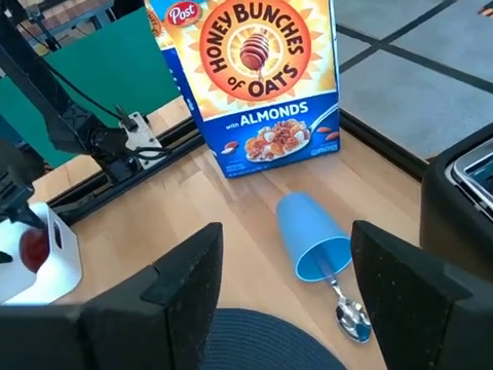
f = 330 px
Q1. For a person standing where the camera is and facing the same way, which hand, left or right, is nearer to the metal spoon located at (351, 315)?
A. left
B. right
A1. B

Q2. In top-left-origin pixel coordinates, is the y of the light-blue cup located at (313, 242) minus the y of the metal spoon located at (351, 315) negative or positive?
A. negative
B. positive
A2. A

